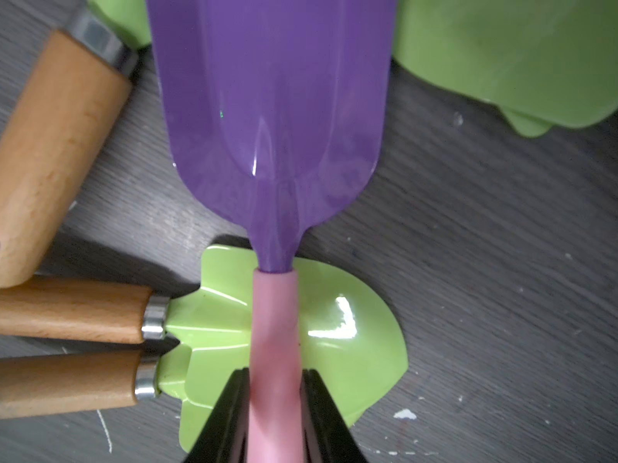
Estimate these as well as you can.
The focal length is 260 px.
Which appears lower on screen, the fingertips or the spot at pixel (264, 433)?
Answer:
the spot at pixel (264, 433)
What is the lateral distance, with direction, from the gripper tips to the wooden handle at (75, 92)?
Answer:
left by 6.0 cm
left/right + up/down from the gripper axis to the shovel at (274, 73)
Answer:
left by 0.3 cm, then up by 9.3 cm
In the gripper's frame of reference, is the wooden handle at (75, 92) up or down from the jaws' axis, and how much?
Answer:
up by 8.8 cm
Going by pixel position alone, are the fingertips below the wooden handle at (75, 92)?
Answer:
yes
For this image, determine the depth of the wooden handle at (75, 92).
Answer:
7.5 cm
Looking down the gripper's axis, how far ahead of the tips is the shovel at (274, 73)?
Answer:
2.9 cm
